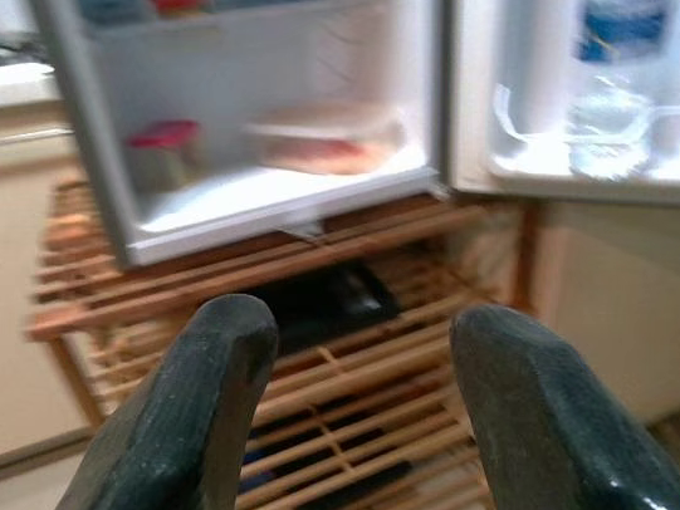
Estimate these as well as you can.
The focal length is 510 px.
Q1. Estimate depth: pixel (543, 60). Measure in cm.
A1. 47.5 cm

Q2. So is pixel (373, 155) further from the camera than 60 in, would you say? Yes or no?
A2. No

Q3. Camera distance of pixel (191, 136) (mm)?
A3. 658 mm

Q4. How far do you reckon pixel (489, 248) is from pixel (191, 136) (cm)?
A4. 43.1 cm

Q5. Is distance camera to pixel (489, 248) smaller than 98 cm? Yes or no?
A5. Yes

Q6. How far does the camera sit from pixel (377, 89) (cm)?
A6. 65.2 cm

